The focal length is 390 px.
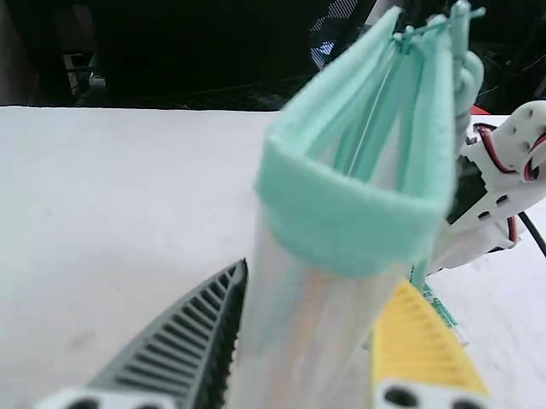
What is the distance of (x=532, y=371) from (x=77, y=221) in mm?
339

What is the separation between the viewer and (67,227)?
0.283m

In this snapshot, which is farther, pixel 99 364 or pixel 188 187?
pixel 188 187

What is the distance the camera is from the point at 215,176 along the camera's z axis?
0.347 metres

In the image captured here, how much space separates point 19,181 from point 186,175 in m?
0.128

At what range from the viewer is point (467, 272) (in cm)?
31.8

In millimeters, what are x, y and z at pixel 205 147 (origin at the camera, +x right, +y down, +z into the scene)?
(-57, -50, 371)

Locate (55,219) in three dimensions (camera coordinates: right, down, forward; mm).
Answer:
(-154, 15, 286)

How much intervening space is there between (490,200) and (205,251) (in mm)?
188

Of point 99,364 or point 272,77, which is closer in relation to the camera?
point 99,364

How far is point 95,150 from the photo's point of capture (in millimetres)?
342

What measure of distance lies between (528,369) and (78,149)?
0.385 metres

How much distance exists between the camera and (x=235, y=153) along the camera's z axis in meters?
0.373

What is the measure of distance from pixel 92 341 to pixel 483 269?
299 millimetres

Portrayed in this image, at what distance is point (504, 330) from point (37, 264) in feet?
1.086

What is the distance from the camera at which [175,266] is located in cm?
27.7

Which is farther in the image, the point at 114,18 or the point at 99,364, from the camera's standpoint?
the point at 114,18

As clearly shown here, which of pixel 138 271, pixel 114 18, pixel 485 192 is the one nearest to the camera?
pixel 485 192

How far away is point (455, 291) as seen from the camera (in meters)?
0.301

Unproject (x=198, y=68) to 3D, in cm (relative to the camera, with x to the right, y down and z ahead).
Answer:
(-11.4, -22.5, 66.9)

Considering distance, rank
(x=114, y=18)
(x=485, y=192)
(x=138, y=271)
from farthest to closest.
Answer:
(x=114, y=18), (x=138, y=271), (x=485, y=192)

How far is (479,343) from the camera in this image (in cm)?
27.2

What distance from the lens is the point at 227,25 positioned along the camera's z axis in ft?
2.051
